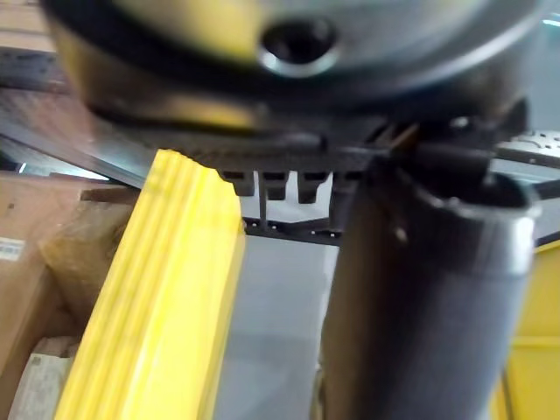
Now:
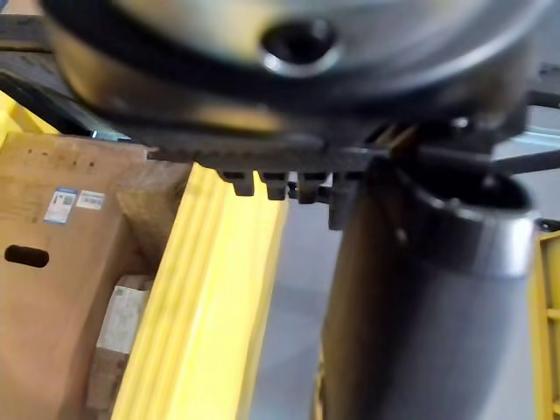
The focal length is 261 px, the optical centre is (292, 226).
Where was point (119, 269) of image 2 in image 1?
[37, 332]
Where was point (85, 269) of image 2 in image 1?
out of view
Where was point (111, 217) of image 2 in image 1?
[31, 269]
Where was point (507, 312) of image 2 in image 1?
on the gripper
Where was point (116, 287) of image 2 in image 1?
[32, 355]
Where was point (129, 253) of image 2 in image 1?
[50, 311]
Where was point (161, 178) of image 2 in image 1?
[96, 223]
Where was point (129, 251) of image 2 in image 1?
[52, 309]
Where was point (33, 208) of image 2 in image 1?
out of view
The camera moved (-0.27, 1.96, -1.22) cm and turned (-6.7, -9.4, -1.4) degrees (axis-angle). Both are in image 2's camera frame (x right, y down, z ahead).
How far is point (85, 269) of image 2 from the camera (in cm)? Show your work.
Match in image 1: out of view, so can't triangulate
Depth: about 42.2 cm
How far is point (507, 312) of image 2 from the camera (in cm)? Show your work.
Match in image 1: it moves with the camera, so can't triangulate
Depth: about 4.3 cm
